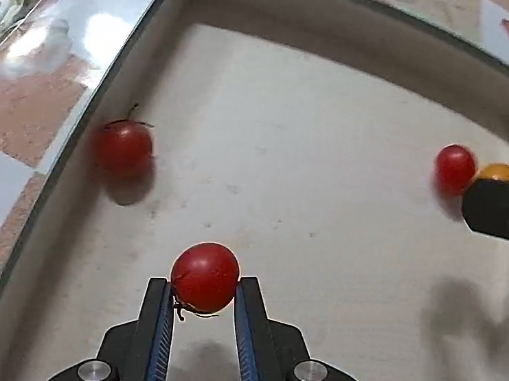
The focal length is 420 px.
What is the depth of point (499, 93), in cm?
19.4
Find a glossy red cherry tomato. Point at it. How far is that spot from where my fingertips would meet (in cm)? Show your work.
Where the fingertips would meet: pixel (203, 291), depth: about 13.1 cm
Glossy red cherry tomato: pixel (121, 147), depth: about 16.5 cm
Ahead = object depth - fingertip depth = 16.5 - 13.1 = 3.4 cm
Right of the fingertips: about -3.2 cm
Down from the fingertips: about -4.8 cm
Straight-line distance = sqrt(ahead^2 + right^2 + down^2) = sqrt(3.4^2 + (-3.2)^2 + (-4.8)^2) = 6.7 cm
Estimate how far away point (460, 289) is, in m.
0.166
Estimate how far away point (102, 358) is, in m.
0.088
